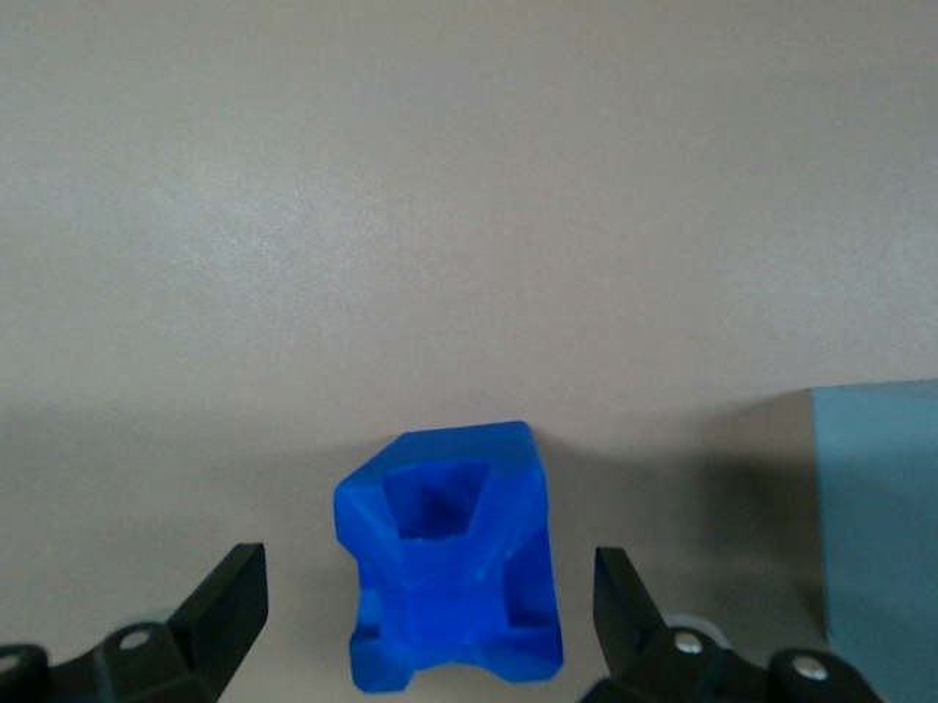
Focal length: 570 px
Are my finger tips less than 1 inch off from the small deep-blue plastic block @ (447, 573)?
no
